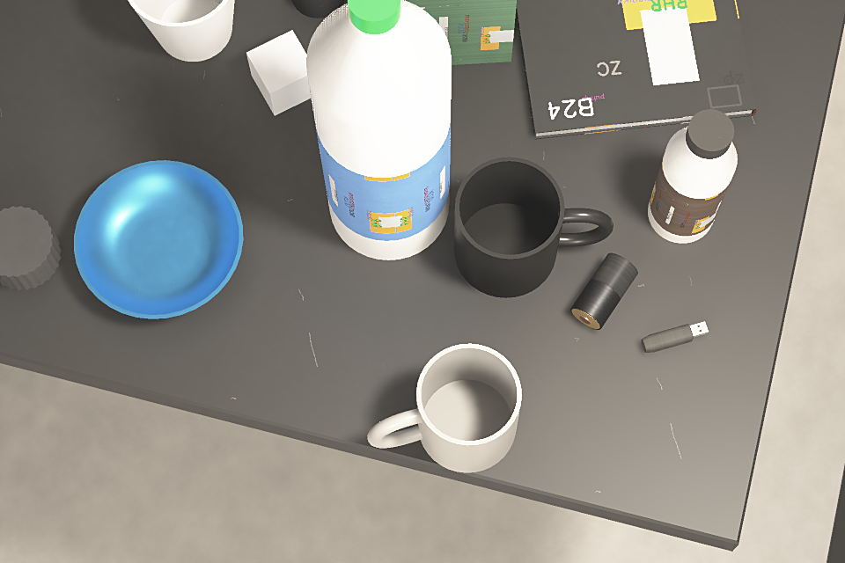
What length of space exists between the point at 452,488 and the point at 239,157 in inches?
29.45

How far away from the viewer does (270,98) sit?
1.238 metres

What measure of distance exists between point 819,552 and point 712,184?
86.9 centimetres

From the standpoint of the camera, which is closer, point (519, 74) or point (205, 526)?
point (519, 74)

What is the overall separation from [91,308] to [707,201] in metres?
0.443

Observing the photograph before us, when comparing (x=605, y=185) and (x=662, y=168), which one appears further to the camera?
(x=605, y=185)

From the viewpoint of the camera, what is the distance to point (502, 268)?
115.8 centimetres

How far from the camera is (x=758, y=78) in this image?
127.1cm

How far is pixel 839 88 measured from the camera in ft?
6.773

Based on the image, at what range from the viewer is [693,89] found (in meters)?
1.256

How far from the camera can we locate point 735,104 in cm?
125.1

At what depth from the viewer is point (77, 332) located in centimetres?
121.0

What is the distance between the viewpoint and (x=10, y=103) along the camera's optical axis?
1270 mm

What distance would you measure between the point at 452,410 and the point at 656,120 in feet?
0.882

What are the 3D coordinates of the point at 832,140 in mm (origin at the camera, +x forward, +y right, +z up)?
(2042, 496, 171)

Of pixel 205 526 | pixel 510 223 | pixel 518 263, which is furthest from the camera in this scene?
pixel 205 526

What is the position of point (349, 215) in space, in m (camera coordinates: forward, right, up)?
(1.163, -0.050, 0.046)
